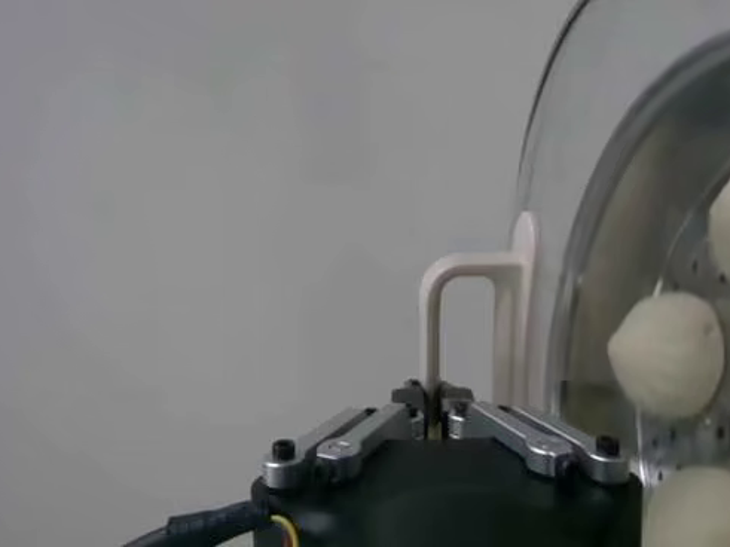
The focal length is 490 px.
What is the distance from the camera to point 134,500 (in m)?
0.622

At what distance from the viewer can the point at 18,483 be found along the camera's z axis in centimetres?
61.8

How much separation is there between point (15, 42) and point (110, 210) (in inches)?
7.55

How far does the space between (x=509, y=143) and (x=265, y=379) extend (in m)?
0.392

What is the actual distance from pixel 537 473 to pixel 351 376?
17.69 inches

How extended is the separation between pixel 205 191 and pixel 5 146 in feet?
0.712

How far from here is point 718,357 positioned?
27.1 centimetres

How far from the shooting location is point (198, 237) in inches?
22.22

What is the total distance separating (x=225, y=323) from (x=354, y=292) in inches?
6.11

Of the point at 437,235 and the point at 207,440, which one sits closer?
the point at 437,235

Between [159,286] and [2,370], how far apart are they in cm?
20.8

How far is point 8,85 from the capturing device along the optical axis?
54.6cm

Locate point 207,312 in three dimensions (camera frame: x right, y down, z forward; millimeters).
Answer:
(-181, 46, 579)

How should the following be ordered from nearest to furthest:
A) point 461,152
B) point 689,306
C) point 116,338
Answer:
1. point 689,306
2. point 461,152
3. point 116,338

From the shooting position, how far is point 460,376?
58.2 centimetres

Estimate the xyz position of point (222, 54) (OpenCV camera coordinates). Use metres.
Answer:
(-0.151, -0.233, 0.536)

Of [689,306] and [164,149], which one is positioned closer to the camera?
[689,306]

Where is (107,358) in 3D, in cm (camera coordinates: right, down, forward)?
(-29.7, 9.9, 58.6)

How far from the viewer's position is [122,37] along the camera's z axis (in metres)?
0.537

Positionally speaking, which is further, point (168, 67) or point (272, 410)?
point (272, 410)

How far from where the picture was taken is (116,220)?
56.3 cm

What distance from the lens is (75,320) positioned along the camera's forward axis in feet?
1.899

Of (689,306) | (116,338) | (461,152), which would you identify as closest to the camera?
(689,306)
